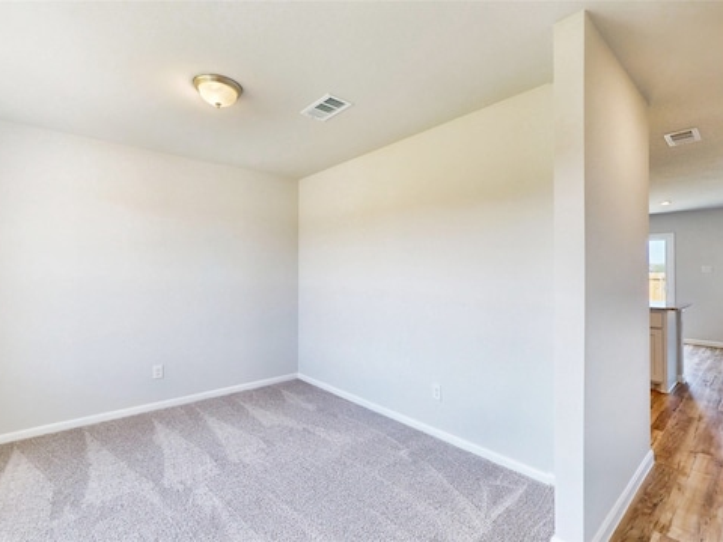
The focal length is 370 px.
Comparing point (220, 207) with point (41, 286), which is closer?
point (41, 286)

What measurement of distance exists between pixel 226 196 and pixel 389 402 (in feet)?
8.63

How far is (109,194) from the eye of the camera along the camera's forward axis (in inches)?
128

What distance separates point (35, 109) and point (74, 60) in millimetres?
927

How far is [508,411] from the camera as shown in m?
2.47

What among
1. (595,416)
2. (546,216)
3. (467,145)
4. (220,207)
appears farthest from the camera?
(220,207)

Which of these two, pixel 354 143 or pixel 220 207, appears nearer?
pixel 354 143

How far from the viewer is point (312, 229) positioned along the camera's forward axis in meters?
4.31

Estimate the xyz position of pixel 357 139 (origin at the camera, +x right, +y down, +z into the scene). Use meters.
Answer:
(-0.03, -1.12, 3.19)

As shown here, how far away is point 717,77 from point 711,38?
1.68 feet

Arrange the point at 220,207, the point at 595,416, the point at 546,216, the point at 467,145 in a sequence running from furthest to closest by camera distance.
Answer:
the point at 220,207 > the point at 467,145 > the point at 546,216 > the point at 595,416

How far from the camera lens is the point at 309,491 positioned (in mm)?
2178

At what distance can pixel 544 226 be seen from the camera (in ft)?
7.46

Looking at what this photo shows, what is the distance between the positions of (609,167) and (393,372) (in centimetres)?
222

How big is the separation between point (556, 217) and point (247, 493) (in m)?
2.21

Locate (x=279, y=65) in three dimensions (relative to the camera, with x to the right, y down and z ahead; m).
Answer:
(-0.45, -1.14, 2.08)

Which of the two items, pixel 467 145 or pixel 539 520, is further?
pixel 467 145

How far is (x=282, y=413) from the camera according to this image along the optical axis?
11.0 ft

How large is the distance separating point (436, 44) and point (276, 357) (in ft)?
11.4

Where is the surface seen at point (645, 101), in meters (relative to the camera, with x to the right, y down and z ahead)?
(1.84, -1.09, 2.41)

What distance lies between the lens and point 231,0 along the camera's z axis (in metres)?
1.60

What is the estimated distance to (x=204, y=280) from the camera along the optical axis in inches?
149

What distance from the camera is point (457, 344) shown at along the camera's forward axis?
2.78 metres
